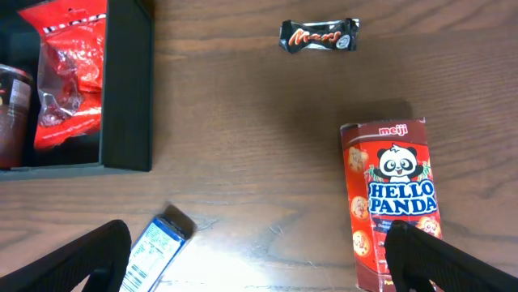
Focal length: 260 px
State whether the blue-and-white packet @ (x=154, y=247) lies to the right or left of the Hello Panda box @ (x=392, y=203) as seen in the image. left
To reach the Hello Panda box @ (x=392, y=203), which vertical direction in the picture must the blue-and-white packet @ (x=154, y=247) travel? up
